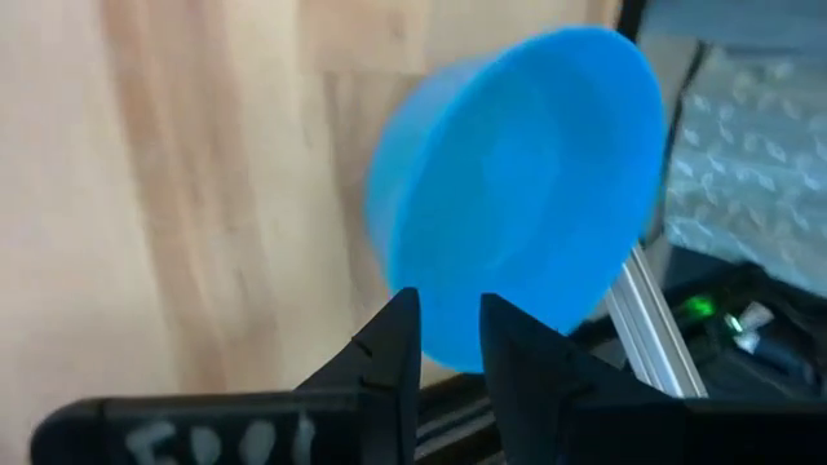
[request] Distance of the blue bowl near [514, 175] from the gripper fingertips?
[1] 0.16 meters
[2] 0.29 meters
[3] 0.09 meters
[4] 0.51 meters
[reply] 3
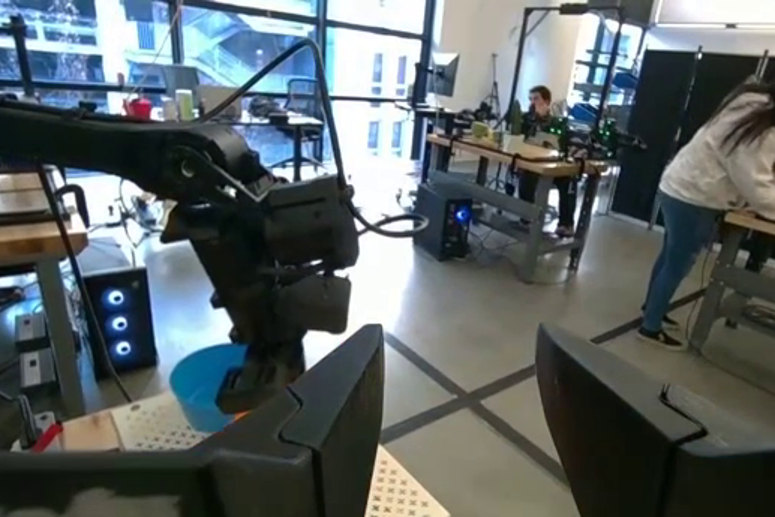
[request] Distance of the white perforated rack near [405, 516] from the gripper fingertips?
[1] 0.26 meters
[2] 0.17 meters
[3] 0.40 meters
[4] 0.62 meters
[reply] 3
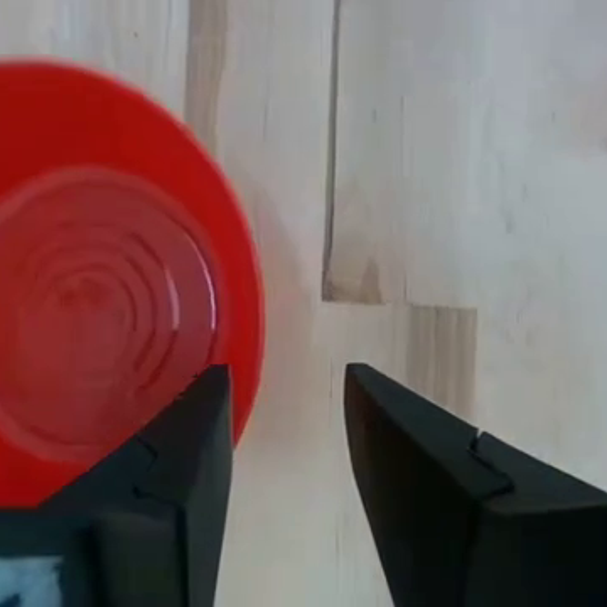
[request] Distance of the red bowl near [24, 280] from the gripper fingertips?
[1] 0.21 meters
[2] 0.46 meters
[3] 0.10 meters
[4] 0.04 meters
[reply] 3
